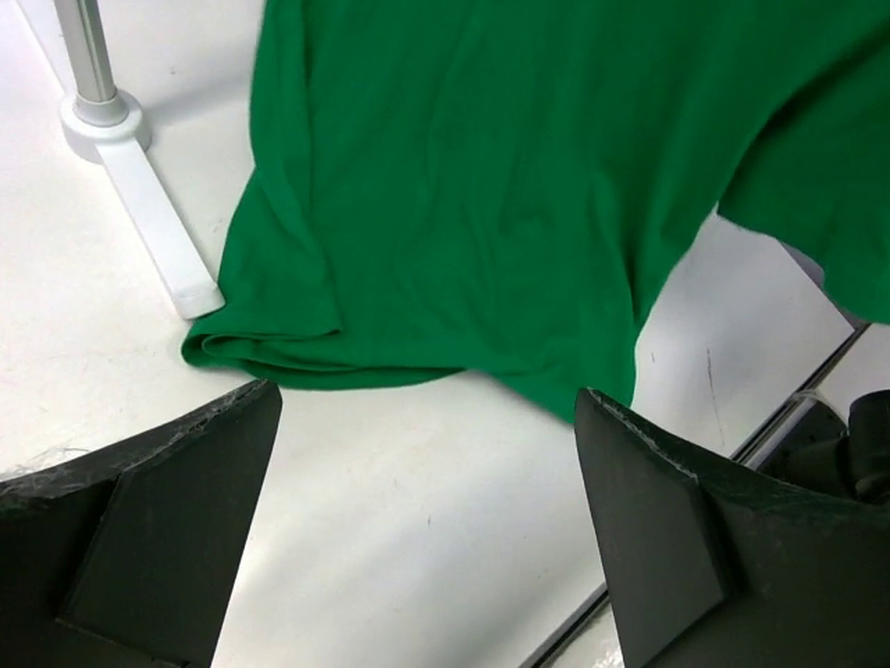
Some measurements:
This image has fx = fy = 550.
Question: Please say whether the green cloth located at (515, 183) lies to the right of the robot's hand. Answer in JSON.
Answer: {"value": true}

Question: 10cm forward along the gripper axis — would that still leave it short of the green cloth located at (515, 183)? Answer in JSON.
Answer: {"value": true}

